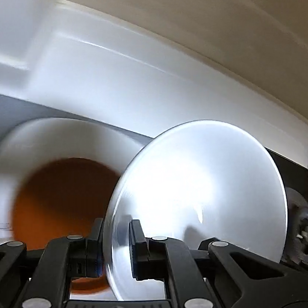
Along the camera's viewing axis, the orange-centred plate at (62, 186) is 28.3 centimeters out.
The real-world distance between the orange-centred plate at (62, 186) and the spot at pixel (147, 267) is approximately 20.9 centimeters.
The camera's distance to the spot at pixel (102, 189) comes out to 30.5 centimeters.
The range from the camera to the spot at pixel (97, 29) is 39.0 centimeters.
